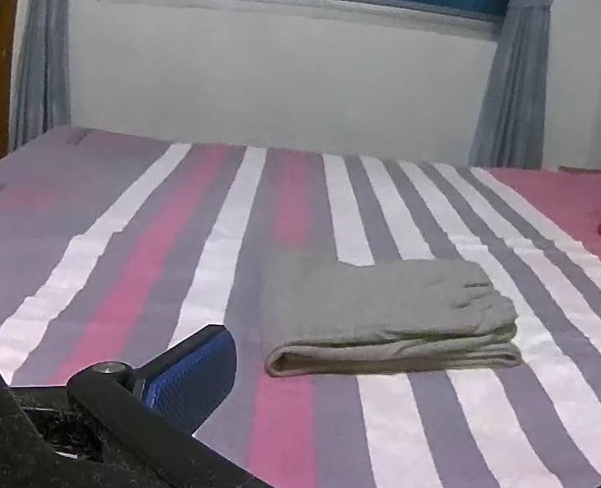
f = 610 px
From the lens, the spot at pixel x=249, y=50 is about two hundred six centimetres away.
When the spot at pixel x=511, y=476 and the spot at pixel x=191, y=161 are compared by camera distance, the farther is the spot at pixel x=191, y=161.
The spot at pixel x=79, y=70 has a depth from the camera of one hundred ninety-nine centimetres.
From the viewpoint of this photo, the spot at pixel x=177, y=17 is one hundred ninety-nine centimetres away.
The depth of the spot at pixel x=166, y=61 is two hundred three centimetres.
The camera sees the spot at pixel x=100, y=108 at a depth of two hundred five centimetres.
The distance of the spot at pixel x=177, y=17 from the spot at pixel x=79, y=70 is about forty centimetres.
